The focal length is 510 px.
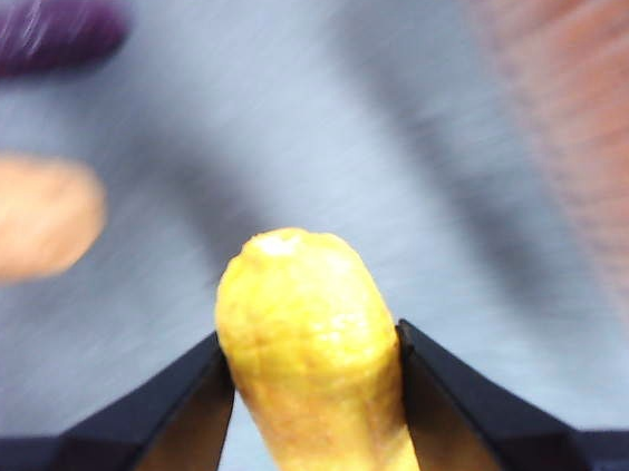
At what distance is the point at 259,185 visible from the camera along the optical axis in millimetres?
323

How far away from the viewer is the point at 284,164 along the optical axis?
1.086 ft

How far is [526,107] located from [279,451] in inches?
14.30

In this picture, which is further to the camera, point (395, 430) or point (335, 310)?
point (335, 310)

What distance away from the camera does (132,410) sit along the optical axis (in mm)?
81

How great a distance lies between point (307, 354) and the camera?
100 millimetres

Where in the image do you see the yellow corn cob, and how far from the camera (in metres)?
(310, 357), 0.100 metres

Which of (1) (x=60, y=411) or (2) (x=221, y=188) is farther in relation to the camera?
(2) (x=221, y=188)

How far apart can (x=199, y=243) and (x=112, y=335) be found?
0.228 feet

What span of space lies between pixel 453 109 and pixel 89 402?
30.4cm

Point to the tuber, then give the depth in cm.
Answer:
(18, 213), 23.5 cm

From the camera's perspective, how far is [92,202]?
0.858 feet

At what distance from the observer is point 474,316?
1.088 ft

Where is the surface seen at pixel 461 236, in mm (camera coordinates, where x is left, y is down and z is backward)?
(-100, 1, -346)

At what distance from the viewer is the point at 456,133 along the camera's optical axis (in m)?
0.369

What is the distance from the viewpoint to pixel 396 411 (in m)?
0.085

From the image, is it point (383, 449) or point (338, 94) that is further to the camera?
point (338, 94)

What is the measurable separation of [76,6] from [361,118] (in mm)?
186

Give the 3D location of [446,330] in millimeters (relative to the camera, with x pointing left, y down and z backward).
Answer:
(-85, 61, -324)
